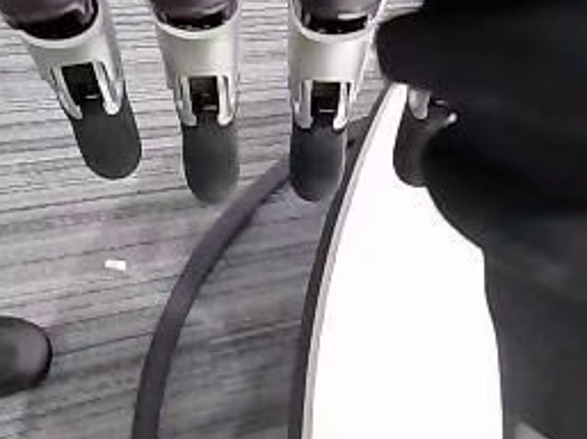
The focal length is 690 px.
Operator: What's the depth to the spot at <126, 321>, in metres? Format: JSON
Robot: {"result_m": 0.571}
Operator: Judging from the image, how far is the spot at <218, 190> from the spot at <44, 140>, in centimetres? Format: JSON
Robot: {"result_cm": 44.0}
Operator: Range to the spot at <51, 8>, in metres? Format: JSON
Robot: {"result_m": 0.130}
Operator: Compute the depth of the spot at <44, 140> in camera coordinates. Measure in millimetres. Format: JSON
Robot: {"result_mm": 603}
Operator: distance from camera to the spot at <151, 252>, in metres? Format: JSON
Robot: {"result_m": 0.598}
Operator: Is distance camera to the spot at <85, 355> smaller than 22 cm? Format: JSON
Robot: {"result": false}
